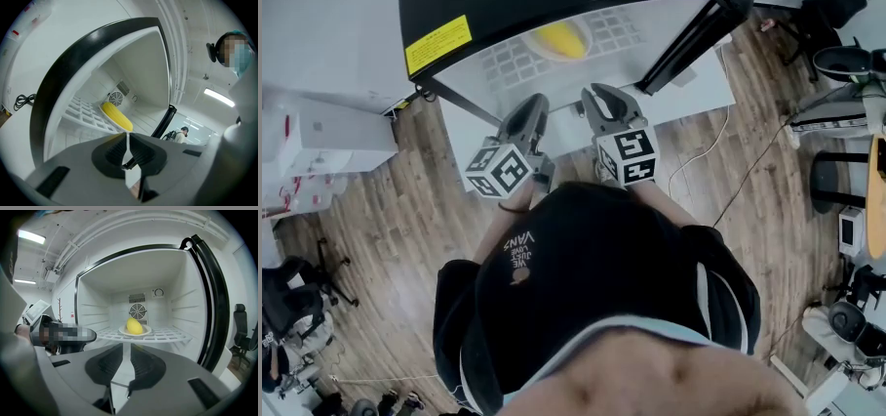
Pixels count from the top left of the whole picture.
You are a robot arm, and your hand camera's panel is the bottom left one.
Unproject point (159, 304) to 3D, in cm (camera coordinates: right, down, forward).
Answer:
(16.7, -4.4, 28.9)

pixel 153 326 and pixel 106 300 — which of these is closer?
pixel 153 326

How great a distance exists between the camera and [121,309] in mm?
353

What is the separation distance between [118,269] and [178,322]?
0.291 meters

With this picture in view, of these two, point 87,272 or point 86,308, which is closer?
point 87,272

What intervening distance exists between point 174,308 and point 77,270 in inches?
88.06

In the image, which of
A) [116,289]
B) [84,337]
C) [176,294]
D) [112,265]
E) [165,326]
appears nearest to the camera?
[84,337]

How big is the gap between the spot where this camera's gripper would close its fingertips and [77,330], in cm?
9.2

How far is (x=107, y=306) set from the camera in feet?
1.144

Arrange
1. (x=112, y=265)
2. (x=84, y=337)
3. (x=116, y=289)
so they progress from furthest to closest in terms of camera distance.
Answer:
(x=116, y=289) > (x=112, y=265) > (x=84, y=337)

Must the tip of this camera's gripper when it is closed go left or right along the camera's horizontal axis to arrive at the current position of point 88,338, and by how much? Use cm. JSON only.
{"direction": "left", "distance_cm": 7.0}

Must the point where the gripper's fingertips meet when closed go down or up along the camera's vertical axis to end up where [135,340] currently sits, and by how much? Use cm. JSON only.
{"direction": "down", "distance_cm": 2.6}

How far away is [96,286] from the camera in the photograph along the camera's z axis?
0.840ft

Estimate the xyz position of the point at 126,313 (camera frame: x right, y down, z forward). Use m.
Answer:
(-0.003, 0.004, 0.344)

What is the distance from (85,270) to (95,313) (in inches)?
7.15

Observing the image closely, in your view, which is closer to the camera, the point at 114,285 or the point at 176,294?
the point at 176,294

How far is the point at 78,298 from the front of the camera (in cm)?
18.6

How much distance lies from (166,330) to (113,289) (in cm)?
33.0

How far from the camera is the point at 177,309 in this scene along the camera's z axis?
0.668 feet

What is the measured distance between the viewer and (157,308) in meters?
0.293

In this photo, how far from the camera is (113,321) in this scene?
0.372 meters

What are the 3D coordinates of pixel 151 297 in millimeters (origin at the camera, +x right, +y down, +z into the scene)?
(125, -80, 300)

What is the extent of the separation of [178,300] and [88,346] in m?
0.392

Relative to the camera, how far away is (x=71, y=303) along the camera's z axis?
0.968 m

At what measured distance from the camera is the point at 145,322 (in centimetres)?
31.4

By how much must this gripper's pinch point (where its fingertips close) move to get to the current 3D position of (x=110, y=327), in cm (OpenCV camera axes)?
(-9.3, 3.6, 24.7)

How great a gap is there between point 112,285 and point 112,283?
0.58 inches
